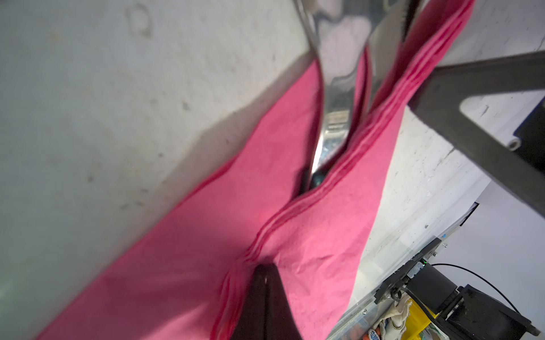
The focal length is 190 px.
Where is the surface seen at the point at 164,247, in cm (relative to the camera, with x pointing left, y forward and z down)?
(3.1, 5.8, 2.3)

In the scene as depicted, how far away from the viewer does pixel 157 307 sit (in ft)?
0.222

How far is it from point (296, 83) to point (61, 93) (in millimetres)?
50

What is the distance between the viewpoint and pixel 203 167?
55mm

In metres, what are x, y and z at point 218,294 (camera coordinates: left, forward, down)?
(0.021, 0.083, 0.051)

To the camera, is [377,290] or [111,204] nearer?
[111,204]

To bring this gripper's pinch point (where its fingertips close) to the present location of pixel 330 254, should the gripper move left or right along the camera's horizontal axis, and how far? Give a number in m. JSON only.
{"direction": "right", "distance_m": 0.031}

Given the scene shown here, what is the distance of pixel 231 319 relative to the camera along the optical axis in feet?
0.274

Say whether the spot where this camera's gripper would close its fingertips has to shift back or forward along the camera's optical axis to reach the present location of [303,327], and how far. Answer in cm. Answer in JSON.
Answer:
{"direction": "forward", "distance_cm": 2.1}

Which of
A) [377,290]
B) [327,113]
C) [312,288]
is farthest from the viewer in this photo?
[377,290]

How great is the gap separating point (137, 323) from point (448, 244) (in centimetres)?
82.1

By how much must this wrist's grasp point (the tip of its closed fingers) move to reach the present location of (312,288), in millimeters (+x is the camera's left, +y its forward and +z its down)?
(-24, 6, 8)

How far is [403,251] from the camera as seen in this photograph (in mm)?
282

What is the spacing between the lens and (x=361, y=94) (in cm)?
6.6

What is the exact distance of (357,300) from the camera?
28.1cm

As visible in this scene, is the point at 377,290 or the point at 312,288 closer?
the point at 312,288

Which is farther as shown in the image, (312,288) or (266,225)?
(312,288)

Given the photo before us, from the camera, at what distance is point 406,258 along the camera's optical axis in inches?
12.96

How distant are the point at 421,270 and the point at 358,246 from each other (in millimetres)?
406

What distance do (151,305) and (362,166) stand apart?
8.9cm

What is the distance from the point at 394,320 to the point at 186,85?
80.0 centimetres

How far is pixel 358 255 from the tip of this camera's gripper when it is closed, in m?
0.052

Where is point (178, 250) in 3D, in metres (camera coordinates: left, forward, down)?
(0.028, 0.061, 0.025)

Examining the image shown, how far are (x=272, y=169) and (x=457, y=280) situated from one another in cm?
84.5

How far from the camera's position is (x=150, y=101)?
0.135 feet

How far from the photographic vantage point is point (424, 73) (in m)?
0.068

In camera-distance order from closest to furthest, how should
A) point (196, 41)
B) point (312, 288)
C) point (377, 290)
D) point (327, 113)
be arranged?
point (196, 41) < point (327, 113) < point (312, 288) < point (377, 290)
